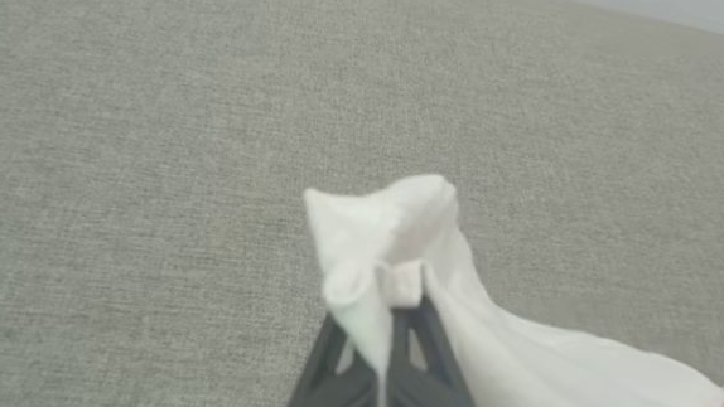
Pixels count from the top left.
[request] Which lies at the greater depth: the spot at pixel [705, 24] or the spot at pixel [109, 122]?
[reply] spot at pixel [705, 24]
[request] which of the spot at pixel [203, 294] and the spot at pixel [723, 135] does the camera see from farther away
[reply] spot at pixel [723, 135]
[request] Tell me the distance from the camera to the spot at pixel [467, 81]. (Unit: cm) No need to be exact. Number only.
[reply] 31
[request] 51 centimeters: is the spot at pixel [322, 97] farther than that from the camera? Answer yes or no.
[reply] no
